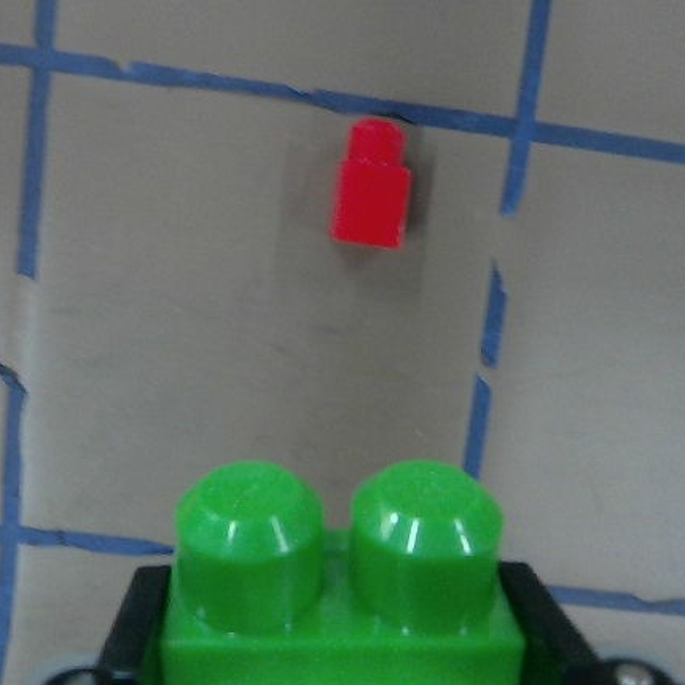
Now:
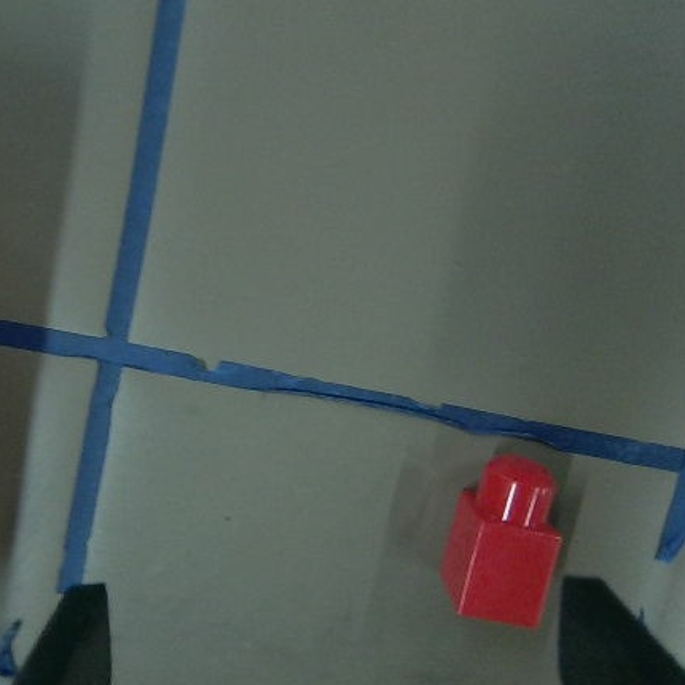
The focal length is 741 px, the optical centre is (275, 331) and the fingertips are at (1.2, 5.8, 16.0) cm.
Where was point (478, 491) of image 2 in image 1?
[346, 149]
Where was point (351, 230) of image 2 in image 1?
out of view
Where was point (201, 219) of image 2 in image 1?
out of view
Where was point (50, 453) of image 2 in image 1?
out of view
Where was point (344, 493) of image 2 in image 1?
[243, 170]
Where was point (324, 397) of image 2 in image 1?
[218, 88]
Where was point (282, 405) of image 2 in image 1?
[185, 97]
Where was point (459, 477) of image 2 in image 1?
[335, 152]
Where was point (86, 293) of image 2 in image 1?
[16, 10]
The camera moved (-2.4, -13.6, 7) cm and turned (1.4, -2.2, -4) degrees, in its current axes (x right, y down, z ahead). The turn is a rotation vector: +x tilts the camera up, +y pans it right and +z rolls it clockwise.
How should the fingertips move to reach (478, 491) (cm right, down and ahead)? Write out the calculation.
Same point in image 1: (346, 149)
Lens distortion: small
Corrected for the turn = (346, 149) rotated by (-1.4, 2.2, 4) degrees = (386, 174)
Parallax in y = 174 - 491 = -317 px
Pixels from centre = 174 - 331 = -157 px
Depth = (focal length * move down - pixels from centre * move ahead) / parallax = (741 * (-13.6) - (-157) * 7) / (-317) = (-10077.6 - (-1099)) / (-317) = -8978.6 / (-317) = 28.3 cm
Right of the camera = (x - centre x) * depth / focal length = (478 - 275) * 28.3 / 741 = 7.8 cm
Down from the camera = (y - centre y) * depth / focal length = (491 - 331) * 28.3 / 741 = 6.1 cm
From the fingertips = (right, down, depth) - fingertips = (7.8, 6.1, 28.3) - (1.2, 5.8, 16.0) = (6.6, 0.3, 12.3) cm
Between the fingers? no
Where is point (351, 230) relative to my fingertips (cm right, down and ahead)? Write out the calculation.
Same point in image 1: out of view, so can't triangulate
Estimated depth ≈ 28.5 cm
Right of the camera = (x - centre x) * depth / focal length = (351 - 275) * 28.5 / 741 = 2.9 cm
Down from the camera = (y - centre y) * depth / focal length = (230 - 331) * 28.5 / 741 = -3.9 cm
From the fingertips = (right, down, depth) - fingertips = (2.9, -3.9, 28.5) - (1.2, 5.8, 16.0) = (1.7, -9.7, 12.5) cm
Between the fingers? no
